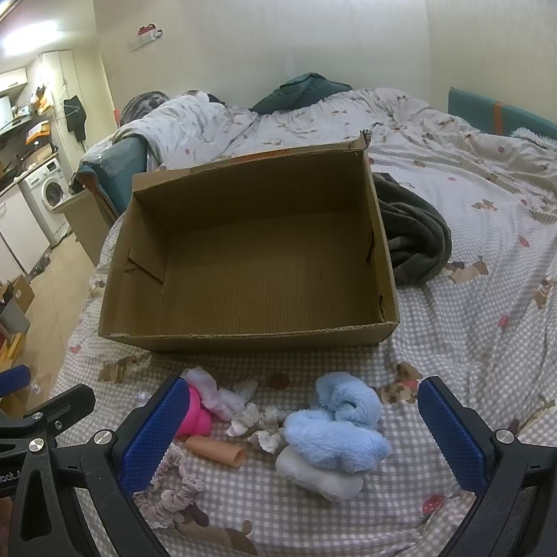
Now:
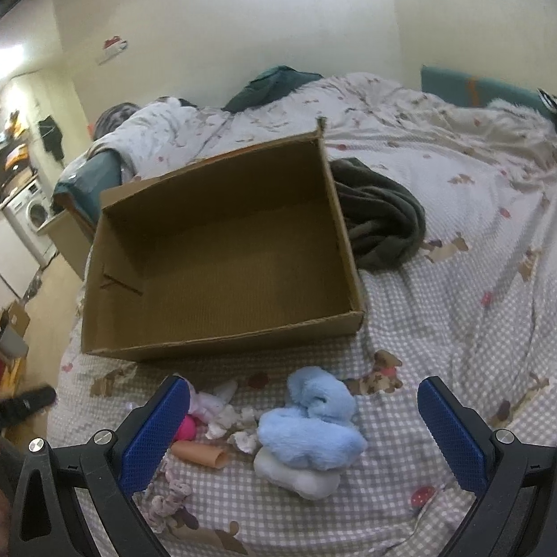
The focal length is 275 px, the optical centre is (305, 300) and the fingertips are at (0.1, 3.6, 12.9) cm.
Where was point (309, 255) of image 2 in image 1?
[340, 264]
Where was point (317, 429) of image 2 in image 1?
[348, 432]
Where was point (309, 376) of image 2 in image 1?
[339, 380]
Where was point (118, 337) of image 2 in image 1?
[138, 324]
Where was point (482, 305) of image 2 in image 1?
[499, 327]
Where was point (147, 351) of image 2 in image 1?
[168, 341]
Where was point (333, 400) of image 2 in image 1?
[363, 406]
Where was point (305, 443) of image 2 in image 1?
[336, 444]
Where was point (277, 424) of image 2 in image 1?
[306, 425]
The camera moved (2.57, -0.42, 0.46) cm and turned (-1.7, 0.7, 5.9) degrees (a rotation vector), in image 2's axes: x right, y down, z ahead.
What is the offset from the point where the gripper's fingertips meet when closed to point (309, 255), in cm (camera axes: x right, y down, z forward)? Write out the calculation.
Match in image 1: (340, 264)
Lens distortion: small
With the camera's turn undone = (340, 264) rotated by (1.7, -0.7, -5.9) degrees = (332, 252)
Disparity in x = 332 - 309 = 23 px
Pixels from centre = 332 - 305 = 27 px
Depth = (focal length × move right - pixels from centre × move ahead) / disparity = (275 × 2.57 - 27 × 0.46) / 23 = (706.75 - 12.42) / 23 = 694.33 / 23 = 30.2 cm
Right of the camera = (x - centre x) × depth / focal length = (309 - 305) × 30.2 / 275 = 0.4 cm
Down from the camera = (y - centre y) × depth / focal length = (255 - 300) × 30.2 / 275 = -4.9 cm
From the fingertips = (right, down, depth) - fingertips = (0.4, -4.9, 30.2) - (0.1, 3.6, 12.9) = (0.3, -8.5, 17.3) cm
Between the fingers? no
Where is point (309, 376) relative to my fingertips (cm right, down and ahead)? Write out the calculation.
Match in image 1: (339, 380)
Lens distortion: small
With the camera's turn undone = (339, 380) rotated by (1.7, -0.7, -5.9) degrees = (343, 367)
Disparity in x = 343 - 309 = 34 px
Pixels from centre = 343 - 305 = 38 px
Depth = (focal length × move right - pixels from centre × move ahead) / disparity = (275 × 2.57 - 38 × 0.46) / 34 = (706.75 - 17.48) / 34 = 689.27 / 34 = 20.3 cm
Right of the camera = (x - centre x) × depth / focal length = (309 - 305) × 20.3 / 275 = 0.3 cm
Down from the camera = (y - centre y) × depth / focal length = (376 - 300) × 20.3 / 275 = 5.6 cm
From the fingertips = (right, down, depth) - fingertips = (0.3, 5.6, 20.3) - (0.1, 3.6, 12.9) = (0.2, 2.0, 7.4) cm
Between the fingers? no
